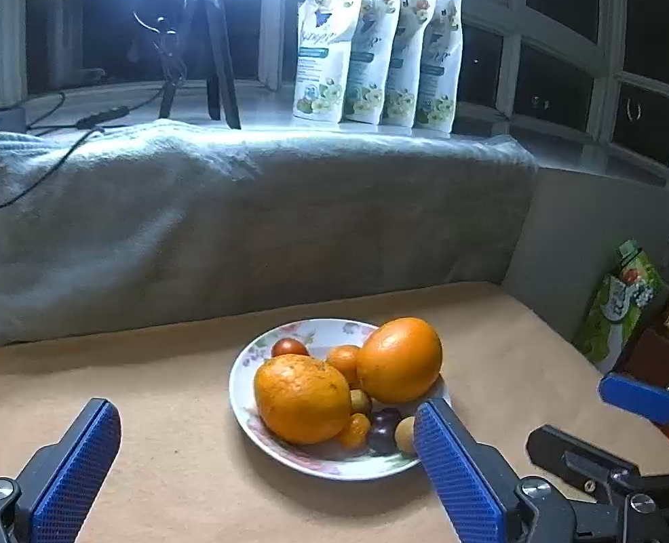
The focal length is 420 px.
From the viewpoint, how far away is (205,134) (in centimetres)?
34.0

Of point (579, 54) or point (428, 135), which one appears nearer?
point (428, 135)

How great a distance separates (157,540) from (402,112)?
603 millimetres

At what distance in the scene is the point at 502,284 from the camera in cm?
58.7

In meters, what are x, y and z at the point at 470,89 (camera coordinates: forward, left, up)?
(1.342, -0.505, 0.646)

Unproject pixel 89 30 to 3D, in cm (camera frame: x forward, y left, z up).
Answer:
(81.3, 60.1, 64.3)

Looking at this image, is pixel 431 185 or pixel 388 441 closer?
pixel 388 441

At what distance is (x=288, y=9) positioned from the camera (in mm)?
956

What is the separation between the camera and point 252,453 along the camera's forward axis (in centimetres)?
28.8

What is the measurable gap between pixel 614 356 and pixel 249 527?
2.656ft

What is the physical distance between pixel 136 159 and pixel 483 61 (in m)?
1.396

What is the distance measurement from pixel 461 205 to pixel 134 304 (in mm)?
371

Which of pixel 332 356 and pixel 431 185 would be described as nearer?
pixel 332 356

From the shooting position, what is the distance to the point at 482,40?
1263 millimetres

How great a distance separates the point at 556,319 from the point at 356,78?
22.26 inches

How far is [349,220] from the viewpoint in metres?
0.419

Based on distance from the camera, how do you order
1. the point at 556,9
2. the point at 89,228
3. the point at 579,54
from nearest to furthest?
the point at 89,228 < the point at 556,9 < the point at 579,54

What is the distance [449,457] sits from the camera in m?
0.095

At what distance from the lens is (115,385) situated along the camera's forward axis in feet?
1.042

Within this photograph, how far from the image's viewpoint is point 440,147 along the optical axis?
44.0cm

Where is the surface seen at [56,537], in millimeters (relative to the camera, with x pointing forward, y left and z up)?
(58, 54, -55)

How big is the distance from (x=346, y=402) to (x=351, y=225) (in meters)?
0.195

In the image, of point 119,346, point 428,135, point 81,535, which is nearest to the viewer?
point 81,535
